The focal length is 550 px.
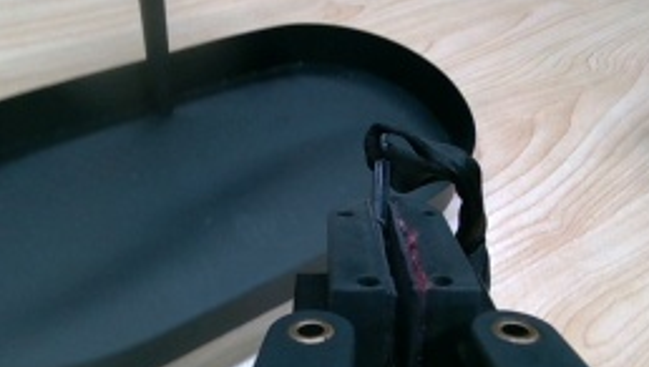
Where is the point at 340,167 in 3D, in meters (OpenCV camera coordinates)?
(0.009, -0.009, 0.306)

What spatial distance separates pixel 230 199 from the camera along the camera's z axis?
0.917ft

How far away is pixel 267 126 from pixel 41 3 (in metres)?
0.192

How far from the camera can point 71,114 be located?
29.0 cm

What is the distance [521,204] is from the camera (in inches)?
12.11

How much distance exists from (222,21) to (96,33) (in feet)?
0.279

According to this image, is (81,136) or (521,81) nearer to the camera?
(81,136)

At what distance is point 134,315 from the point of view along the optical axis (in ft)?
0.753

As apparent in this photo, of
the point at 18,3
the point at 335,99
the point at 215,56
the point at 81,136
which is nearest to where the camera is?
the point at 81,136

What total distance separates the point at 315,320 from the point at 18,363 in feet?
0.619

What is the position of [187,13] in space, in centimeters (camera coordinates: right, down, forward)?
(-9.8, -12.0, 39.6)

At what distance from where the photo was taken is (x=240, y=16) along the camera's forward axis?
0.402m

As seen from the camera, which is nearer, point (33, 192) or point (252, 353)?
point (252, 353)

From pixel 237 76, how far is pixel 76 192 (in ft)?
0.404

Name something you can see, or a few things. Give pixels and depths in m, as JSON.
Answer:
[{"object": "post", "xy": [149, 13], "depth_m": 0.265}]

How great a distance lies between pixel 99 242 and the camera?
252 mm

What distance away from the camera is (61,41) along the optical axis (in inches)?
13.92

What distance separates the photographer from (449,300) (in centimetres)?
7.7
